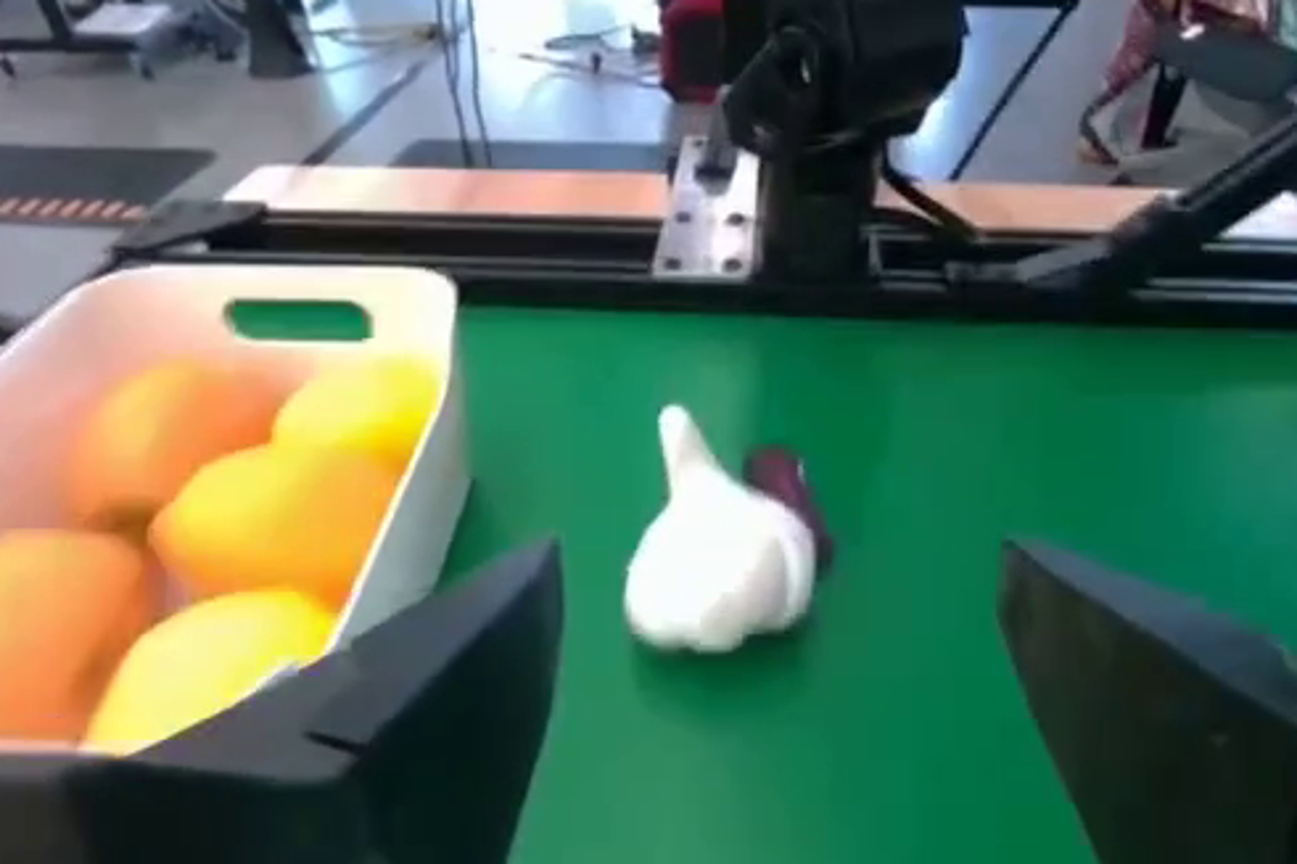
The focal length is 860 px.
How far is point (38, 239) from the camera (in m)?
2.544
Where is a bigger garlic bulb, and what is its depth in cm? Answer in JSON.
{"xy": [714, 572], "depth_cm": 27.0}
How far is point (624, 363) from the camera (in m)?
0.418
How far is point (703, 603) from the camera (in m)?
0.263
